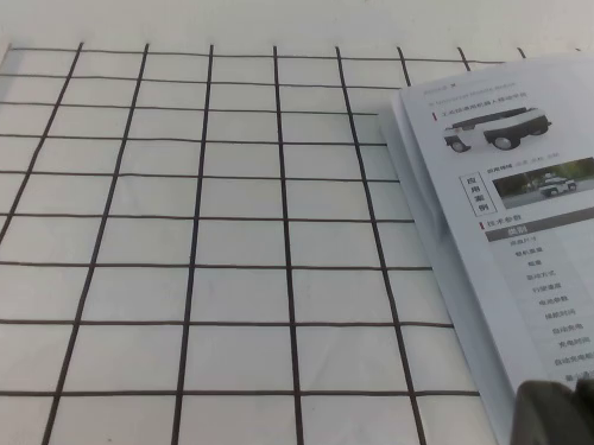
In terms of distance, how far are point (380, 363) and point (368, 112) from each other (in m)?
0.232

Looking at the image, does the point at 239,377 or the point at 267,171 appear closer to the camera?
the point at 239,377

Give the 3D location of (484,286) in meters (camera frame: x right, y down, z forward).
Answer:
(0.091, 0.031, 0.349)

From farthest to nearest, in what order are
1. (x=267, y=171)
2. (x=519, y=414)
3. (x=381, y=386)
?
(x=267, y=171), (x=381, y=386), (x=519, y=414)

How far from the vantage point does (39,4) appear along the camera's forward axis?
21.77 inches

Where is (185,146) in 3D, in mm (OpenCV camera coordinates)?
(-72, -49, 467)

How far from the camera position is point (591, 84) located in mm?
476

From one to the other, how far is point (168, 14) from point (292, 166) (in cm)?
19.5

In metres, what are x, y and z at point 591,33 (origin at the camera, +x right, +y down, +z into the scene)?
(0.240, -0.154, 0.601)

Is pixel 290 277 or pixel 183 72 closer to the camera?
pixel 290 277

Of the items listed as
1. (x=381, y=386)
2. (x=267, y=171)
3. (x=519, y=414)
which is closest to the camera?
(x=519, y=414)

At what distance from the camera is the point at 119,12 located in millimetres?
561

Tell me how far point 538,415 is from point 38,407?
253 millimetres

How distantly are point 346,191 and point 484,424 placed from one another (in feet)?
0.582

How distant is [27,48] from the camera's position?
1.865 feet

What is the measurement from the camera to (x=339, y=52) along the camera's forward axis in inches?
22.95

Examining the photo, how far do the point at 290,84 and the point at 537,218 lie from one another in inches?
9.04

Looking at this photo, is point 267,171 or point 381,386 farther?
point 267,171

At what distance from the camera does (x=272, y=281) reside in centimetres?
36.7

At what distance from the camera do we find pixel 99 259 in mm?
377

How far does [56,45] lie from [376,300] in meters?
0.360

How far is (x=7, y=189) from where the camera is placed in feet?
1.385

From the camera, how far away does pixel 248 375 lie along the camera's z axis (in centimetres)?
31.7
